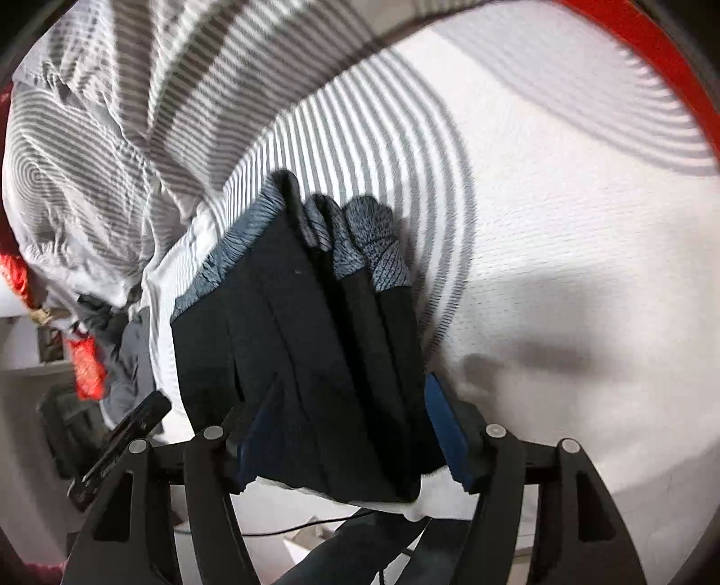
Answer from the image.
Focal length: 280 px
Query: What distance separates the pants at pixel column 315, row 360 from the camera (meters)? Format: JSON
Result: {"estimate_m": 0.141}
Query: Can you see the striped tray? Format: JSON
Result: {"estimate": false}
